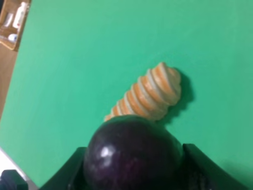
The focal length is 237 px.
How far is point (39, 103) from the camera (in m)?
0.587
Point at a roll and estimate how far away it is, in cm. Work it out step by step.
Pixel: (148, 95)
Endpoints: (131, 87), (163, 117)
Size in pixels = sqrt((163 - 131)**2 + (117 - 87)**2) = 44 px
Actual size ~ 5.9 cm
Depth = focal length * actual size / size in pixels = 237 * 5.9 / 44 = 31.8 cm
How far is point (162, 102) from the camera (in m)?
0.300
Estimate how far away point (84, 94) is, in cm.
46.4
